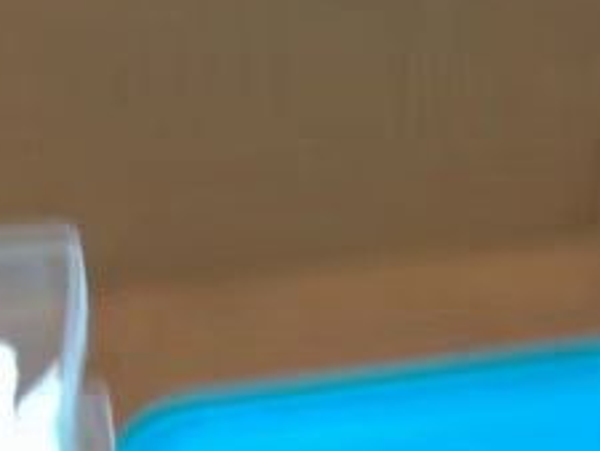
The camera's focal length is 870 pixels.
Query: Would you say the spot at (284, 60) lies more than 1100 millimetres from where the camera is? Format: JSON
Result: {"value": false}
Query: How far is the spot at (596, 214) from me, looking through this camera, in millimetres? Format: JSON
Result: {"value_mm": 678}
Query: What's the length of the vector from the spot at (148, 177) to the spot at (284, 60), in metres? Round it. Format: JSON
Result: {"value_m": 0.12}
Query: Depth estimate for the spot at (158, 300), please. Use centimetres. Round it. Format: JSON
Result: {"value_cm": 60}
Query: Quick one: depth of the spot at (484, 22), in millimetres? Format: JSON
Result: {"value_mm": 607}
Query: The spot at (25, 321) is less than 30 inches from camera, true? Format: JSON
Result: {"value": true}
